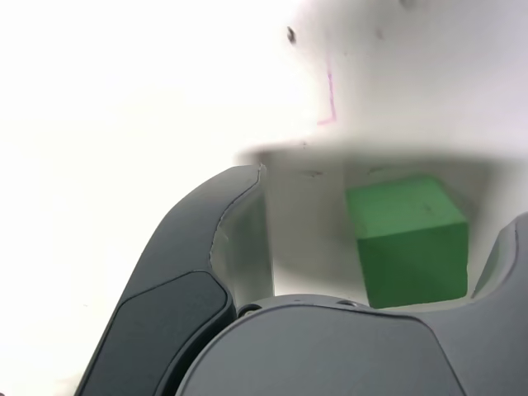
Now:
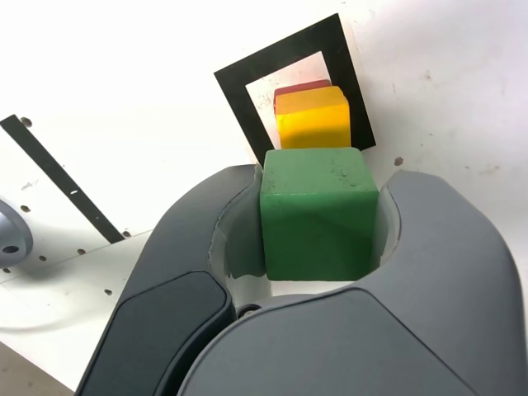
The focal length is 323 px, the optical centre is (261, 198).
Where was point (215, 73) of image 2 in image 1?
out of view
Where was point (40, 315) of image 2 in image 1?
out of view
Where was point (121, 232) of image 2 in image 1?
out of view
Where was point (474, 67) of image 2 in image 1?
out of view
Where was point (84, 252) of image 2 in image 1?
out of view
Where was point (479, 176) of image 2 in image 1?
out of view
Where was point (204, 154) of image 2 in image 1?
out of view
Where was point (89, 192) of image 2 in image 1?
out of view
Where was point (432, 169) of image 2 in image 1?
out of view
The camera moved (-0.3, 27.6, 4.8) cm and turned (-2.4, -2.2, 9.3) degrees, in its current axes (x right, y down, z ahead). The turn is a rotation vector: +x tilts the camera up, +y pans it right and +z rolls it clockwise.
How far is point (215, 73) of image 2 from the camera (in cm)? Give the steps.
Match in image 1: out of view, so can't triangulate
Depth by eye: about 24.5 cm
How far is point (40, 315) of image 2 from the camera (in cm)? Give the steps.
Match in image 1: out of view, so can't triangulate
Depth by eye: about 42.6 cm
